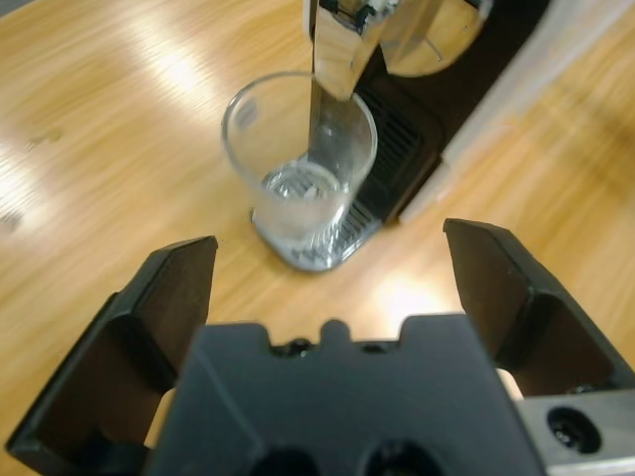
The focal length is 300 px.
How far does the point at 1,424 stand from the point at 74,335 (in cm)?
7.0

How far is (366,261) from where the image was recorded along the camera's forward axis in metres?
0.242

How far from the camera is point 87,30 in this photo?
299mm

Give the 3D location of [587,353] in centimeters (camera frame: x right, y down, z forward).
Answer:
(5.7, 2.4, 6.0)

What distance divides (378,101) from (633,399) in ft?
0.460

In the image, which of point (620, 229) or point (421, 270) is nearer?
point (421, 270)

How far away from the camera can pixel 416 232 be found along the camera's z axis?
0.254 meters

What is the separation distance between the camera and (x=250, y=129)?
0.555ft

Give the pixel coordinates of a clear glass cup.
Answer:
[300, 163]

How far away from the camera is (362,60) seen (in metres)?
0.104

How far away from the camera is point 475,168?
28.2 centimetres

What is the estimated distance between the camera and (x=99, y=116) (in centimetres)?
26.7

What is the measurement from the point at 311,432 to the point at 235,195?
23.0cm

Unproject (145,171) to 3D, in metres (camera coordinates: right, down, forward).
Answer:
(-0.139, -0.053, 0.252)

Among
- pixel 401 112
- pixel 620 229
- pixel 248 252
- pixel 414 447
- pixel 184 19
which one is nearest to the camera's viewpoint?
pixel 414 447

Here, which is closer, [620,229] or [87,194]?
[87,194]

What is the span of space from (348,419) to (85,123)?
0.321 m

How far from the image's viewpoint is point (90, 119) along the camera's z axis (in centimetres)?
26.5
